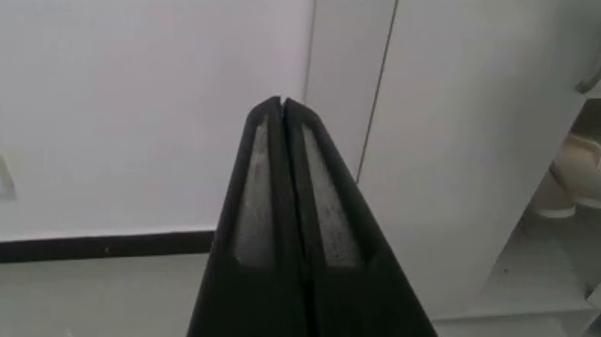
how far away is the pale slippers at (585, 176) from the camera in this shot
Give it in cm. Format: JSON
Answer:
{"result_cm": 93.8}
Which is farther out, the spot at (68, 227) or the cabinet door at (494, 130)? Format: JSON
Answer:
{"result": "spot at (68, 227)"}
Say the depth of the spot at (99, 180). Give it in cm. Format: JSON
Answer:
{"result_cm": 98.9}
